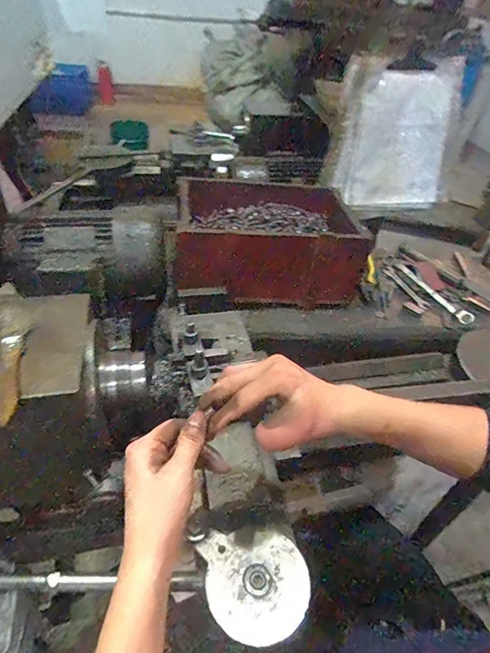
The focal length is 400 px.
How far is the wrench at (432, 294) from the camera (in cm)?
85.8
